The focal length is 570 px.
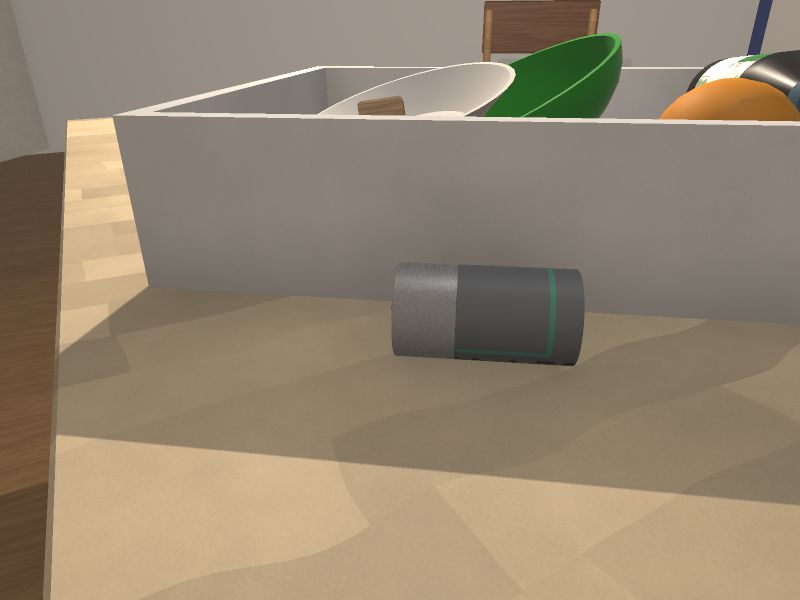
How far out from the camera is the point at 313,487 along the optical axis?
0.481ft

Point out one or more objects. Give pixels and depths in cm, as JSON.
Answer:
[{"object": "battery", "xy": [488, 313], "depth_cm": 18.2}]

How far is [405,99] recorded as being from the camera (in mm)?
397

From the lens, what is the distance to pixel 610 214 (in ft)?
0.710

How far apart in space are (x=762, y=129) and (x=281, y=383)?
18.5 cm

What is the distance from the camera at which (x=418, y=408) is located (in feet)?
0.579

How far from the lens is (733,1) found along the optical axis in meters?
3.105

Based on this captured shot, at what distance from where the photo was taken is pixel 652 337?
216 mm

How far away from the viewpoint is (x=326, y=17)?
134.95 inches

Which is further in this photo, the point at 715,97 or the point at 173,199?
the point at 715,97

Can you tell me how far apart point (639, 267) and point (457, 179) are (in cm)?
7.9

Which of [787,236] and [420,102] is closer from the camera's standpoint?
[787,236]

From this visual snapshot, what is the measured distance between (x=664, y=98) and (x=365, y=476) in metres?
0.432

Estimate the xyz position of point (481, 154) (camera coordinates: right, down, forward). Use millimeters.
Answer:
(30, -54, 214)

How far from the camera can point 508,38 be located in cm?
217.5

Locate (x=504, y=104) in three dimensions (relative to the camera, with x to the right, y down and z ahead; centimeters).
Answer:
(7.7, -14.5, 42.4)

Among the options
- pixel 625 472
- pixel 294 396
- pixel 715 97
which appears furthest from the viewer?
pixel 715 97

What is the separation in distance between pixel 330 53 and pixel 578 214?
3.644 metres
